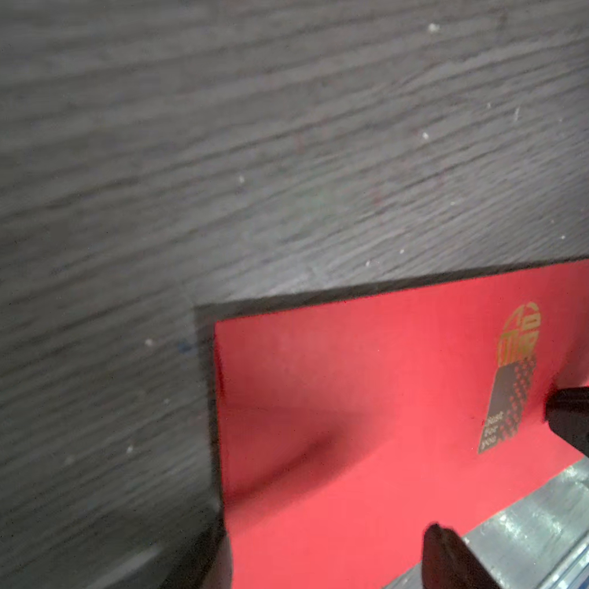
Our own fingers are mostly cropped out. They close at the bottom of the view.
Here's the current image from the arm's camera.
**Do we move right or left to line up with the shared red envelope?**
Right.

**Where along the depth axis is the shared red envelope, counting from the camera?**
4.5 inches.

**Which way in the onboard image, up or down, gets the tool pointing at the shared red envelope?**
Up.

